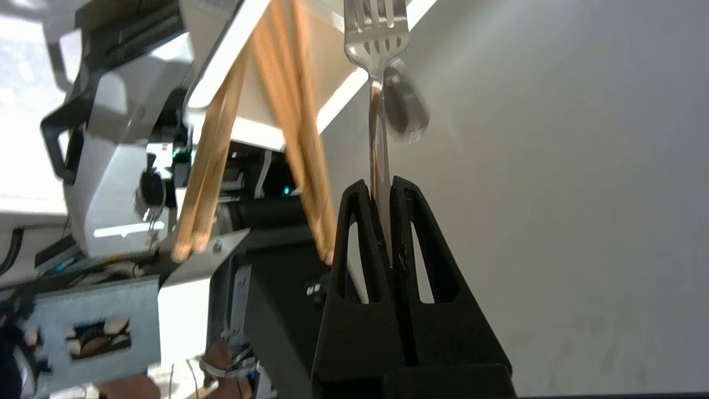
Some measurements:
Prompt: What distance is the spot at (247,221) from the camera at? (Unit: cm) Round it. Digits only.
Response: 48

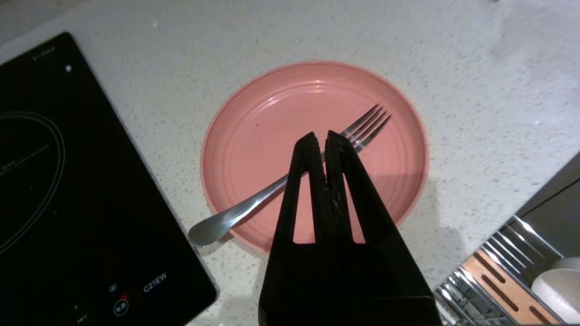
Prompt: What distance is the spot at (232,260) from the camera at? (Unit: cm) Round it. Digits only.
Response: 28

